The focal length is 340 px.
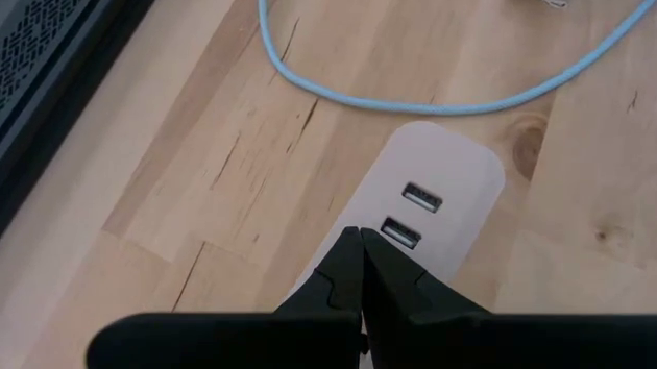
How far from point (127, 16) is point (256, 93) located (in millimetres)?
100

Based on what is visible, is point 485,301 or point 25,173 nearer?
point 485,301

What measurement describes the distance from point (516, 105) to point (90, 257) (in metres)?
0.202

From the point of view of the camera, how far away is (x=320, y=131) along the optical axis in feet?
0.506

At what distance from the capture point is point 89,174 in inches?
6.68

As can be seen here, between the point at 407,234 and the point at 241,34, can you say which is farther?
the point at 241,34

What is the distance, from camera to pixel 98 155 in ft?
0.564

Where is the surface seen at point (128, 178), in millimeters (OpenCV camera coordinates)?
(-97, -3, 165)

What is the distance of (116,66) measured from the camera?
18.8cm

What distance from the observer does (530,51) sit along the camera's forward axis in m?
0.148

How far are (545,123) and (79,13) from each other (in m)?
0.245

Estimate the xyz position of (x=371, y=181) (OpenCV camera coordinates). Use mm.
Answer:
(18, -1, 143)

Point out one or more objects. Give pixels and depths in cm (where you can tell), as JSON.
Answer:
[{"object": "light cable", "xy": [414, 106]}, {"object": "white USB strip", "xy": [439, 189], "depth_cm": 13.7}]

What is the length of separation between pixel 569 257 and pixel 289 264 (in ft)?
0.350

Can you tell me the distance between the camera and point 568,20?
149 mm

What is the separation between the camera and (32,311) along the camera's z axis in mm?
153

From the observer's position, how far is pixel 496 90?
14.6cm
